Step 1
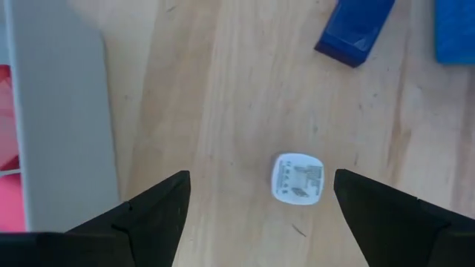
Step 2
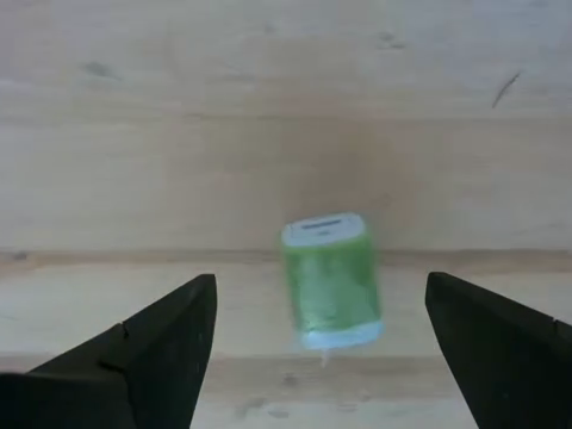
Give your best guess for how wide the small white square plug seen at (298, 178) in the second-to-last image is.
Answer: 3.0 centimeters
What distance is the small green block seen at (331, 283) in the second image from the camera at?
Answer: 12.9 centimeters
